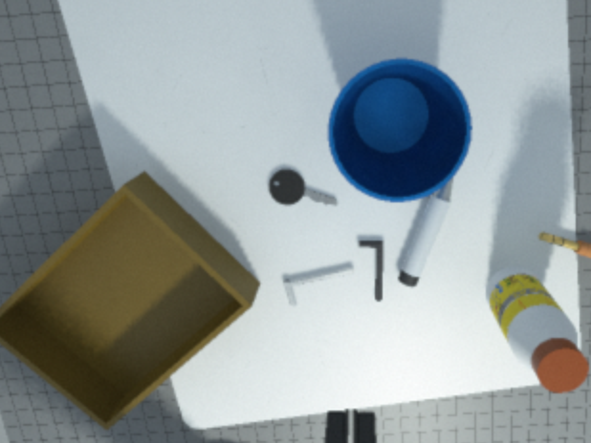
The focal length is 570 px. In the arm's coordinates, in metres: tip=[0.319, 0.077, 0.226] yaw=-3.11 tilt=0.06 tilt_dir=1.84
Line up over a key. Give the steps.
Key: at (295, 189)
Spot straight below the gripper: (351, 158)
Offset right in the image ≈ -0.041 m
Offset up in the image ≈ -0.023 m
Image right, in the arm's axes = (cos(yaw), sin(yaw)) = (cos(-3.11), sin(-3.11)) = (-1.000, -0.032)
Image up, in the arm's axes = (-sin(yaw), cos(yaw)) = (0.032, -1.000)
Move = offset right × image right + offset up × image up = -0.041 × (-1.000, -0.032) + (-0.023) × (0.032, -1.000) = (0.040, 0.024) m
Goal = tip + move = (0.319, 0.077) + (0.040, 0.024) = (0.359, 0.101) m
Distance to move = √(0.040² + 0.024²) = 0.047 m
Lined up already (within 0.02 m)? 0.047 ≥ 0.02, so no
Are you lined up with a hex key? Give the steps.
Hex key: at (377, 264)
Spot straight below the gripper: (351, 158)
Offset right in the image ≈ 0.020 m
Offset up in the image ≈ -0.080 m
Image right, in the arm's axes = (cos(yaw), sin(yaw)) = (cos(-3.11), sin(-3.11)) = (-1.000, -0.032)
Image up, in the arm's axes = (-sin(yaw), cos(yaw)) = (0.032, -1.000)
Move = offset right × image right + offset up × image up = 0.020 × (-1.000, -0.032) + (-0.080) × (0.032, -1.000) = (-0.023, 0.079) m
Goal = tip + move = (0.319, 0.077) + (-0.023, 0.079) = (0.296, 0.156) m
Distance to move = √((-0.023)² + 0.079²) = 0.082 m
Lined up (within 0.02 m)? 0.082 ≥ 0.02, so no
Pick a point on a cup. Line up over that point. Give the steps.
Cup: at (400, 130)
Spot straight below the gripper: (351, 158)
Offset right in the image ≈ 0.034 m
Offset up in the image ≈ 0.021 m
Image right, in the arm's axes = (cos(yaw), sin(yaw)) = (cos(-3.11), sin(-3.11)) = (-1.000, -0.032)
Image up, in the arm's axes = (-sin(yaw), cos(yaw)) = (0.032, -1.000)
Move = offset right × image right + offset up × image up = 0.034 × (-1.000, -0.032) + 0.021 × (0.032, -1.000) = (-0.033, -0.022) m
Goal = tip + move = (0.319, 0.077) + (-0.033, -0.022) = (0.286, 0.055) m
Distance to move = √((-0.033)² + (-0.022)²) = 0.040 m
Lined up already (within 0.02 m)? 0.040 ≥ 0.02, so no
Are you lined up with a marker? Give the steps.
Marker: at (425, 235)
Spot straight below the gripper: (351, 158)
Offset right in the image ≈ 0.054 m
Offset up in the image ≈ -0.053 m
Image right, in the arm's axes = (cos(yaw), sin(yaw)) = (cos(-3.11), sin(-3.11)) = (-1.000, -0.032)
Image up, in the arm's axes = (-sin(yaw), cos(yaw)) = (0.032, -1.000)
Move = offset right × image right + offset up × image up = 0.054 × (-1.000, -0.032) + (-0.053) × (0.032, -1.000) = (-0.056, 0.051) m
Goal = tip + move = (0.319, 0.077) + (-0.056, 0.051) = (0.263, 0.128) m
Distance to move = √((-0.056)² + 0.051²) = 0.076 m
Lined up (within 0.02 m)? 0.076 ≥ 0.02, so no
